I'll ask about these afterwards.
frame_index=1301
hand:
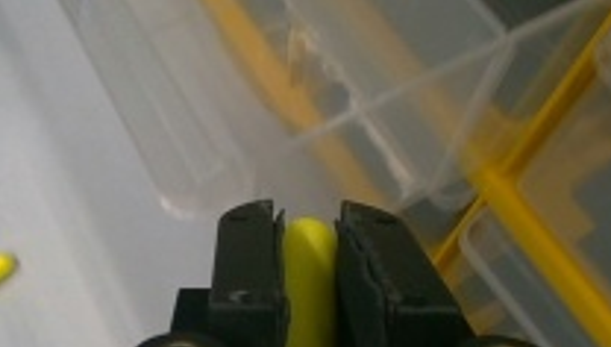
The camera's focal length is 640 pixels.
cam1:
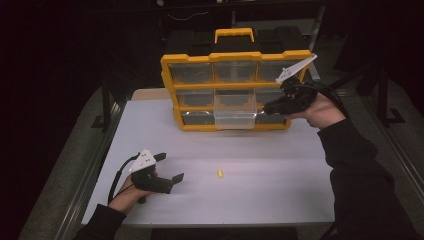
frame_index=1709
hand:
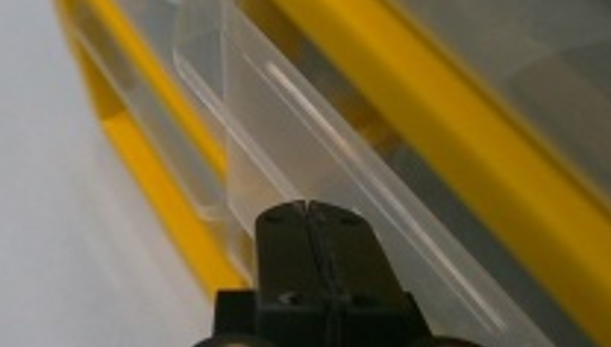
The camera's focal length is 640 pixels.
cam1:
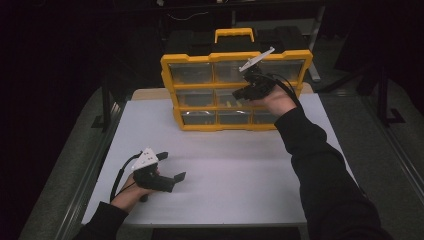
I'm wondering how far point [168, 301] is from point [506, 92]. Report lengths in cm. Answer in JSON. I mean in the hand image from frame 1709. {"result_cm": 23.7}
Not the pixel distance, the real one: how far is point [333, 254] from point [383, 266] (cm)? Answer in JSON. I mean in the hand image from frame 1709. {"result_cm": 0.9}
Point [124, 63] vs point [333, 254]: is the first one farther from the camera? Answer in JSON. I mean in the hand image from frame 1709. {"result": true}
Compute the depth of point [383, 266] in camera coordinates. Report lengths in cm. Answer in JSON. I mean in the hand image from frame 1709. {"result_cm": 9.3}
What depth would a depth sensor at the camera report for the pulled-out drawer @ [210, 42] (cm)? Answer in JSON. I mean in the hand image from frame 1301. {"result_cm": 38.1}
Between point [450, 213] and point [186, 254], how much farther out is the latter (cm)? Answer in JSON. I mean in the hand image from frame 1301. {"result_cm": 6.9}
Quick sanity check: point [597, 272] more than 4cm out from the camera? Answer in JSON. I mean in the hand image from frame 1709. {"result": true}
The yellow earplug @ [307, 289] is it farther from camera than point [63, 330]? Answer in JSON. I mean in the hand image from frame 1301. {"result": false}
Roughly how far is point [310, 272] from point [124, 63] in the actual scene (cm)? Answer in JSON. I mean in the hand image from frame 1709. {"result_cm": 17.1}
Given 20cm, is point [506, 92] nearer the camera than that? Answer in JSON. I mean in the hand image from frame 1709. {"result": true}
